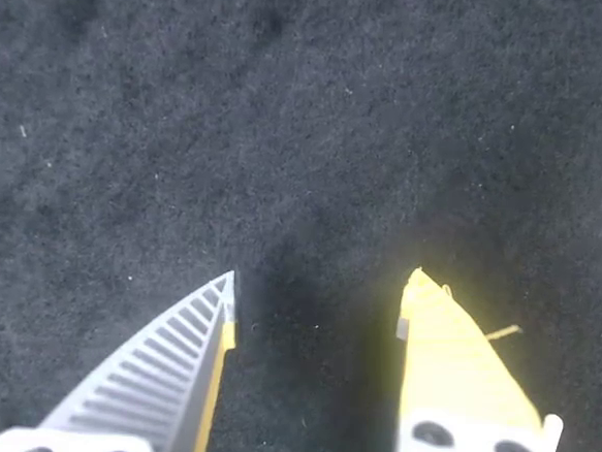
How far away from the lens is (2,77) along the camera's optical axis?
127mm

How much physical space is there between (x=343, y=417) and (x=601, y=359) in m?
0.09

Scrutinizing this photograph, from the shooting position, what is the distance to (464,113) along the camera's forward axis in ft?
0.47

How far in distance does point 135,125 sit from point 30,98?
2.9 cm

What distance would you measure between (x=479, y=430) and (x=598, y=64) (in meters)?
0.12

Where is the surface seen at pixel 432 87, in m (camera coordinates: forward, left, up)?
(0.140, -0.039, 0.041)

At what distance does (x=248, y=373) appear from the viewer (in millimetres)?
142

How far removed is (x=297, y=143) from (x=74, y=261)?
72 mm

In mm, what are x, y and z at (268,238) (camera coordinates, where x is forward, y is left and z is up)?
(139, 9, -4)

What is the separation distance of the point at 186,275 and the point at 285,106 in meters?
0.06

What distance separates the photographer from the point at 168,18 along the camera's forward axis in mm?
130

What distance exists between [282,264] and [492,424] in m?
0.07

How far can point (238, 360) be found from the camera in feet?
0.46

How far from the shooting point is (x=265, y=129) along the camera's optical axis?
13.6 centimetres

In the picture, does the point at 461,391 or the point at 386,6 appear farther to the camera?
the point at 386,6

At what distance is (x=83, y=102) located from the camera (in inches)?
5.10

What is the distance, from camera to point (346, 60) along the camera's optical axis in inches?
5.37

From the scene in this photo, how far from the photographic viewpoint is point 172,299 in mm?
137

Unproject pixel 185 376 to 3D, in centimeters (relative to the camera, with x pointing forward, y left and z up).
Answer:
(8.9, 2.2, -2.9)

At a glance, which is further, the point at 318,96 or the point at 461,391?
the point at 318,96
